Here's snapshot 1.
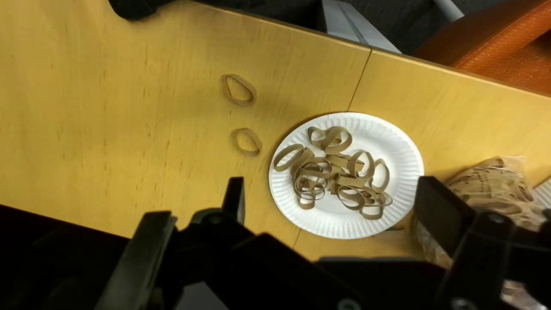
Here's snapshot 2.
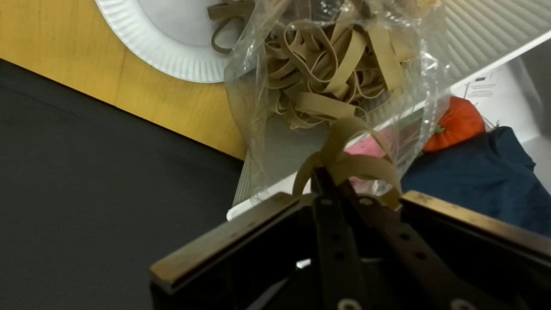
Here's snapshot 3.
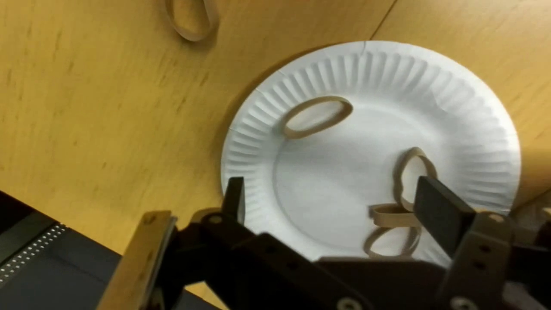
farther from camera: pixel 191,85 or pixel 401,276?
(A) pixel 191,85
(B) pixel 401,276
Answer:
A
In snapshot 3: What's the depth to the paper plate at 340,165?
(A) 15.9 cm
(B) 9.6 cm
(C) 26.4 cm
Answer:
C
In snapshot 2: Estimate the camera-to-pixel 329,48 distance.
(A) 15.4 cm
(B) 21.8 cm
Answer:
B
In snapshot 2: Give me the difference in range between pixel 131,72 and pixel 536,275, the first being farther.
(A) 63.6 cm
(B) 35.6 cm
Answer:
B
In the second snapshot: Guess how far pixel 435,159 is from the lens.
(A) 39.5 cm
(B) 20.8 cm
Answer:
A
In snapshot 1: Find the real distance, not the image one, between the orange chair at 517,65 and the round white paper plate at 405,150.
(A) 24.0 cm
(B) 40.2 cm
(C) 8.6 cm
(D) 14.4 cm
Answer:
A
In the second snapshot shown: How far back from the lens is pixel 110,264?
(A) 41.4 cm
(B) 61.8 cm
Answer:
A
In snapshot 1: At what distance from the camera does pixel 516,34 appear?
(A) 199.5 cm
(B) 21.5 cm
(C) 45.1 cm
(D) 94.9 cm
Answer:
C
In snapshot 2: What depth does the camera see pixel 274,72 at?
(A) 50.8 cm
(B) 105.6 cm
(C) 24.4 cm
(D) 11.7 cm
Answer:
C
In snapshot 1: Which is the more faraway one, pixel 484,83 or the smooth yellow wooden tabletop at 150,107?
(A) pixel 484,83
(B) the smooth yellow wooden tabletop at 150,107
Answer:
B
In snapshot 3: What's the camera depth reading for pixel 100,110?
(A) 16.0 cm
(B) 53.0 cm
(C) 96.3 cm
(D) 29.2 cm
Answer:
D
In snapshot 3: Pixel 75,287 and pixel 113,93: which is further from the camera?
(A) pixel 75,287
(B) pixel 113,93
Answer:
A
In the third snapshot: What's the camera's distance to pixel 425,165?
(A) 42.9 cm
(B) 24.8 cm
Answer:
B
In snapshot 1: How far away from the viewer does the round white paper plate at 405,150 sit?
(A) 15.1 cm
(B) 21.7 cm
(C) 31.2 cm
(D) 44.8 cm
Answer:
D
